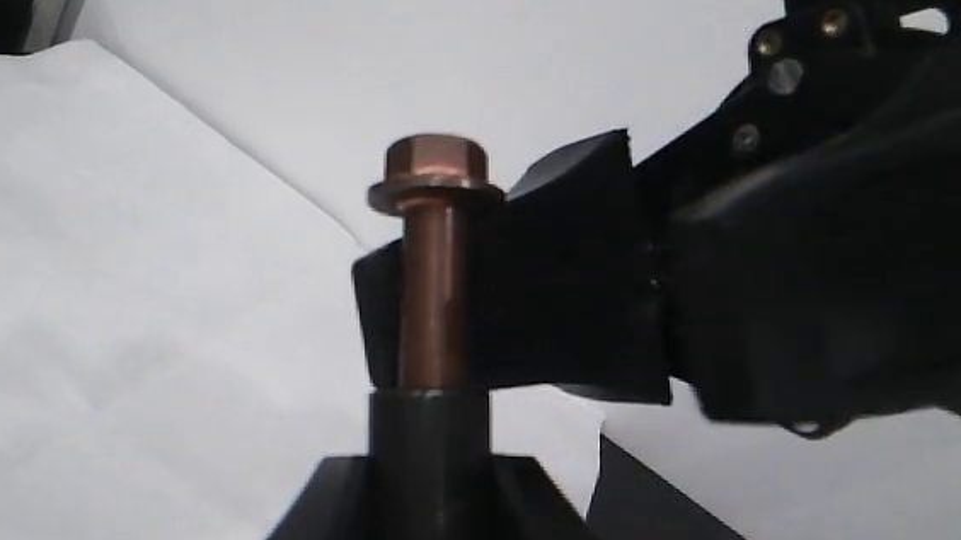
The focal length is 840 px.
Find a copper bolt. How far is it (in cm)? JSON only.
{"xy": [431, 275], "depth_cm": 11.8}
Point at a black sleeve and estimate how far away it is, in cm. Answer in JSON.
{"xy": [431, 513], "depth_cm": 10.5}
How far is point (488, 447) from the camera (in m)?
0.11
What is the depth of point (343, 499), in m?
0.10
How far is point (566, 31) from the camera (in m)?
0.64
